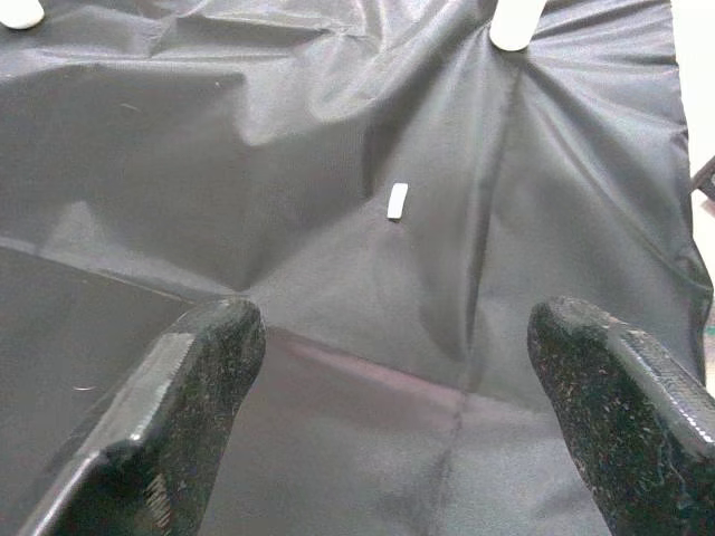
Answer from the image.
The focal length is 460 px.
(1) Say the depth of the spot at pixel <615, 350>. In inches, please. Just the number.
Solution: 2.8
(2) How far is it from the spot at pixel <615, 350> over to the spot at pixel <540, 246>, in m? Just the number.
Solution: 0.141
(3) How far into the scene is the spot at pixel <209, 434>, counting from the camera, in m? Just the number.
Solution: 0.076
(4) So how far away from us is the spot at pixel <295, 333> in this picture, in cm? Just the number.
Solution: 19.0
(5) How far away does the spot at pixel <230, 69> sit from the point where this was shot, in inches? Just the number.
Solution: 10.2
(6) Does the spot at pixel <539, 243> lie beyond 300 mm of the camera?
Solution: nope
